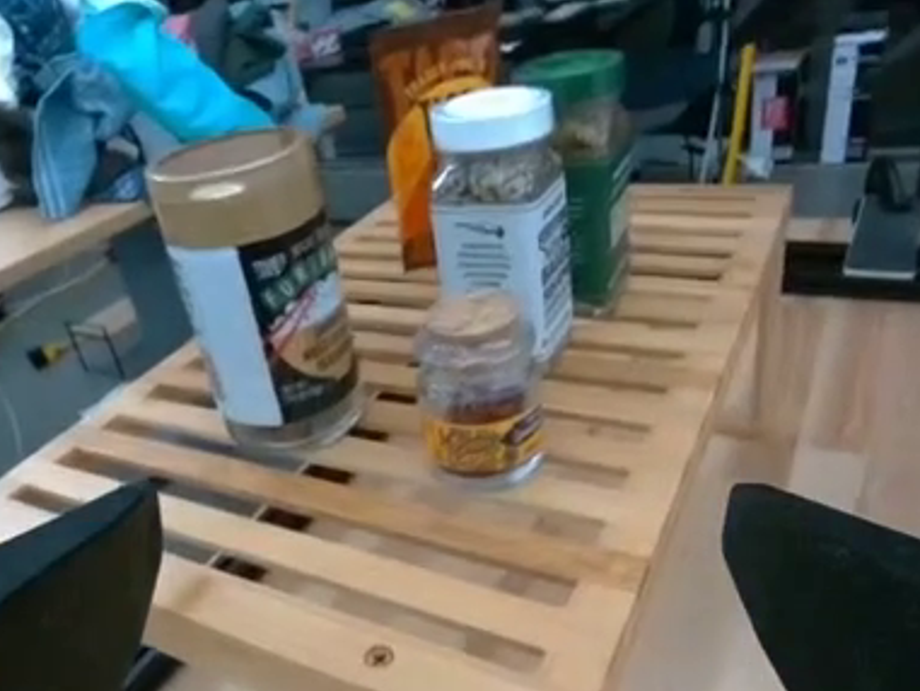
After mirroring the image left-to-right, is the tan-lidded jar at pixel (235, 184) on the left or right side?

right

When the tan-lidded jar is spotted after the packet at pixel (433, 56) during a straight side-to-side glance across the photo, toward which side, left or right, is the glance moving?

left

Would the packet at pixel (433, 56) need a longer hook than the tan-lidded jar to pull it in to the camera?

yes

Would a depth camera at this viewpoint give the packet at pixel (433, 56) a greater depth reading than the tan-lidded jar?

yes

